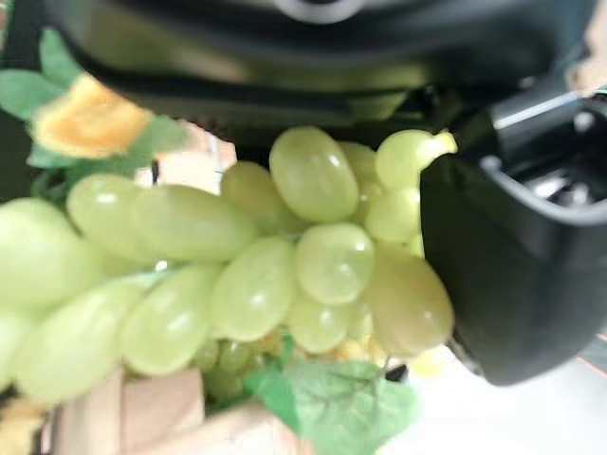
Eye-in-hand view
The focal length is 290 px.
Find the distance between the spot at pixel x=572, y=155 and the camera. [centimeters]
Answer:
5 centimeters
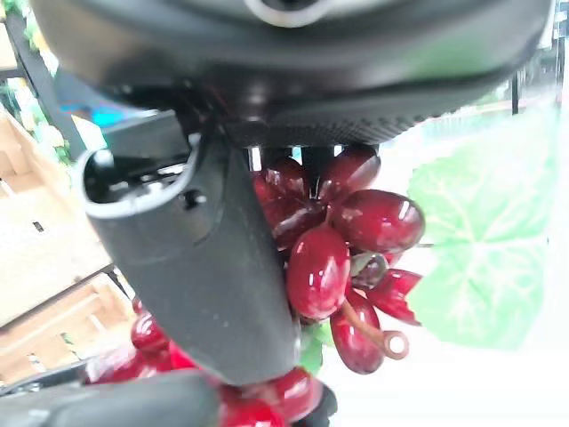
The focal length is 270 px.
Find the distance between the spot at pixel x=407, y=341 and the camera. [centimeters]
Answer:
9 centimeters
